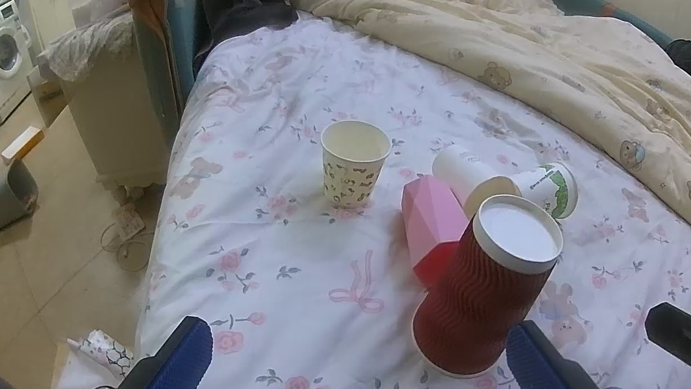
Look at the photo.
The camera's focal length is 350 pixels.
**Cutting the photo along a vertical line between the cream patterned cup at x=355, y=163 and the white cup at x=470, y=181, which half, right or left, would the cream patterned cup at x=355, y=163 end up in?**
left

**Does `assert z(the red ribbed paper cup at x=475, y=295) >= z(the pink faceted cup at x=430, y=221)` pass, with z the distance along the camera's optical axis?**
no

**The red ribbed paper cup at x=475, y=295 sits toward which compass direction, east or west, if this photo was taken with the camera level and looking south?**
west

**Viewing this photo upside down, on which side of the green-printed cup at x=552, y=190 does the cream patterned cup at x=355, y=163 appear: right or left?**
right

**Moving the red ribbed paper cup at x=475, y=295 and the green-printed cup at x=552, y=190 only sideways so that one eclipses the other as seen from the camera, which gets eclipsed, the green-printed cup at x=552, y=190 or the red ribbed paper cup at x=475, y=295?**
the green-printed cup

